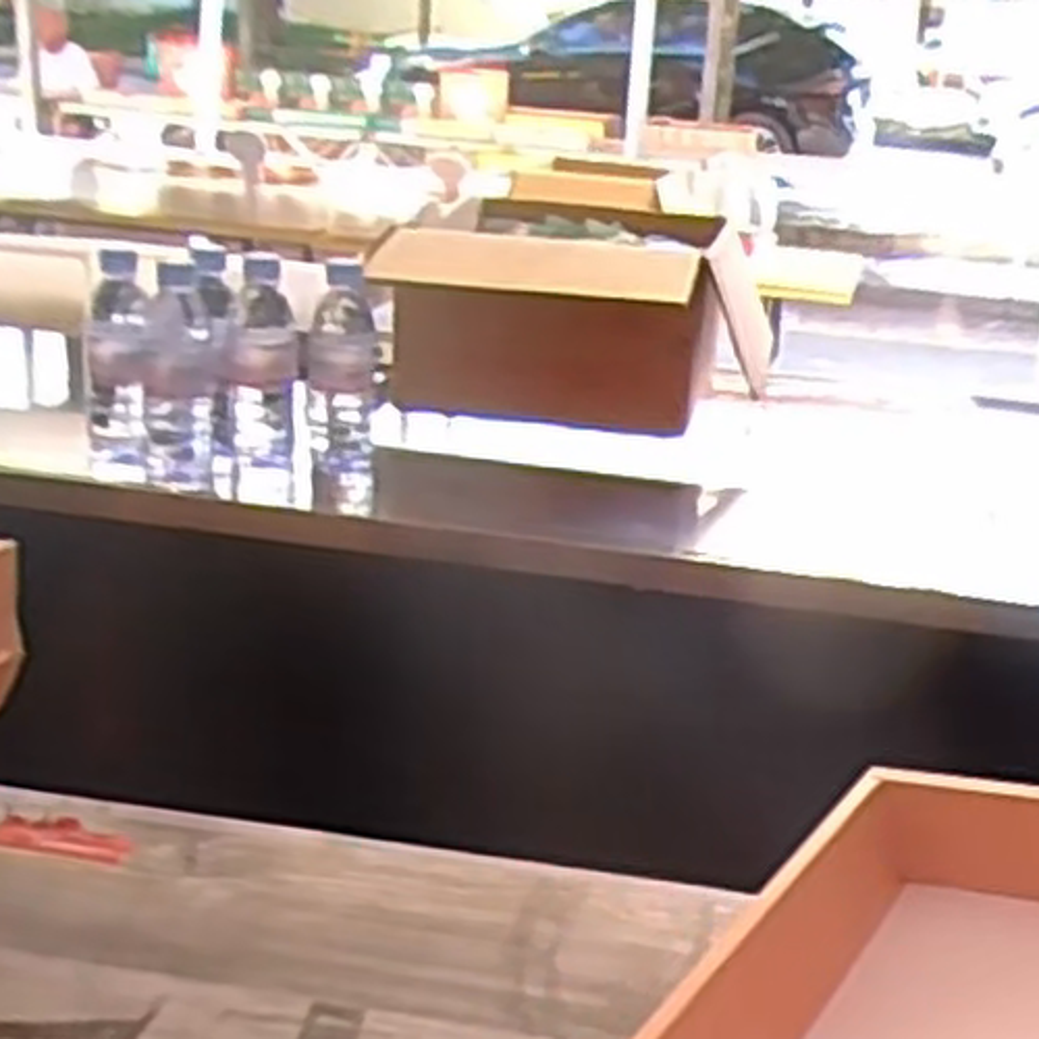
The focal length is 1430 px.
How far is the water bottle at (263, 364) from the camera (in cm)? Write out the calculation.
Endpoints: (261, 253), (261, 503)
Actual size ≈ 22.3 cm
Size in the image = 503 − 253 = 250 px
Distance = focal length × actual size ÷ size in the image = 1430 × 22.3 ÷ 250 = 127.6 cm
